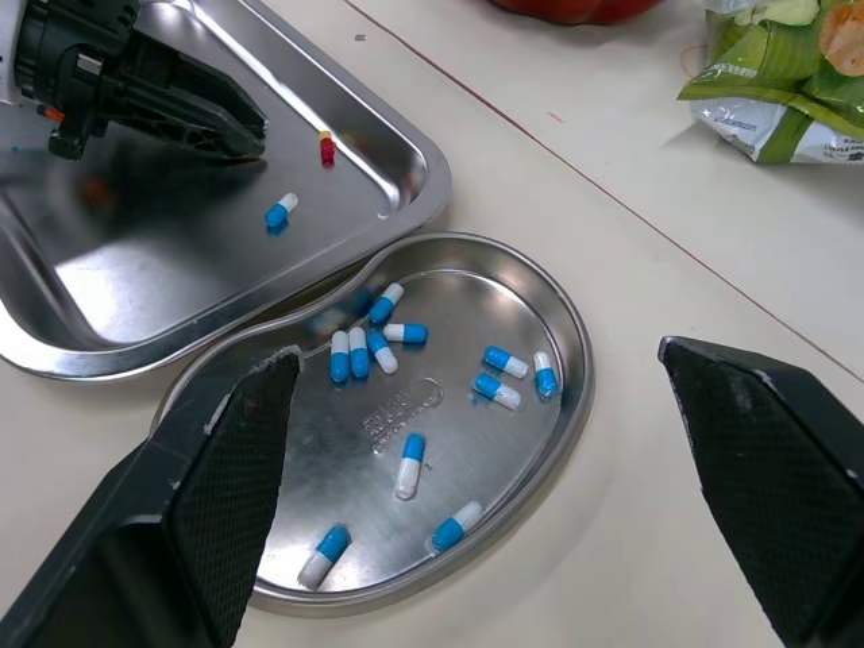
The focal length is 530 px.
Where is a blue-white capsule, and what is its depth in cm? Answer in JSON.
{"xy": [496, 357], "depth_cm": 22.4}
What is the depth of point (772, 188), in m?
0.329
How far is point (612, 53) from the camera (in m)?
0.404
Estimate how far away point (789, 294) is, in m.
0.276
